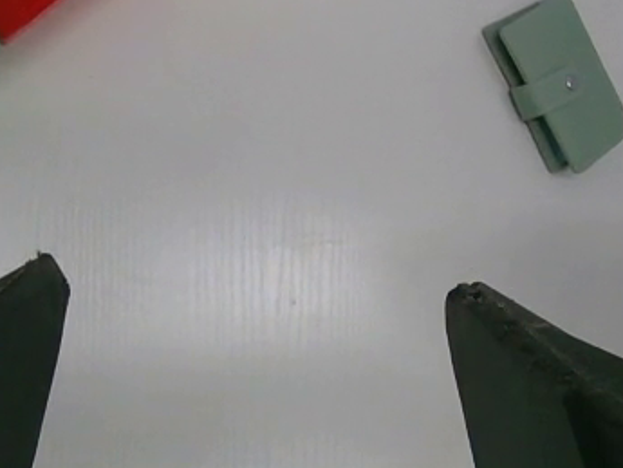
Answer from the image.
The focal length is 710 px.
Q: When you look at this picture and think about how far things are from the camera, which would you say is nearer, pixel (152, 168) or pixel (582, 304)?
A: pixel (152, 168)
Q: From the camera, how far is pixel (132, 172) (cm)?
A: about 33.0 cm
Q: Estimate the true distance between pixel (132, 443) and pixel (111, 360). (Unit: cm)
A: about 3.8 cm
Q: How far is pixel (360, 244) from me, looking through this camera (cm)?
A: about 38.4 cm
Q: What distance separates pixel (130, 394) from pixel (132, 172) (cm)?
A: about 10.2 cm
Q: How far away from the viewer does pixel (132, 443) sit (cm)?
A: about 31.4 cm
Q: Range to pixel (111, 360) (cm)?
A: about 31.4 cm
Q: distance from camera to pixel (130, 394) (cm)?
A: about 31.6 cm
